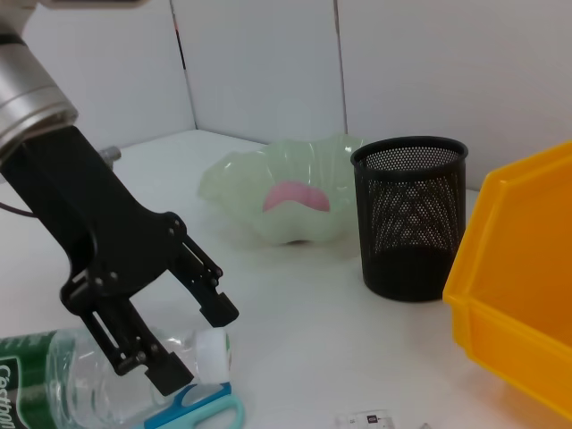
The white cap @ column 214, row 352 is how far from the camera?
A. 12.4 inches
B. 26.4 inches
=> A
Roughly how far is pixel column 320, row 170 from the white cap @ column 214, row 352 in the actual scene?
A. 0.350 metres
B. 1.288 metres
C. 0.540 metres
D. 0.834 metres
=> A
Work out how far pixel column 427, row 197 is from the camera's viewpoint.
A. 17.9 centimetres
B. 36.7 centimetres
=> B
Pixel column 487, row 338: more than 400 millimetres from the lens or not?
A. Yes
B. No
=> B
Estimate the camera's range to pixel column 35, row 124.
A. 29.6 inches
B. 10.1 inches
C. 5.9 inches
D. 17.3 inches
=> B
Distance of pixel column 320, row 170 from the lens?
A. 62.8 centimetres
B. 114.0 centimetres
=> A
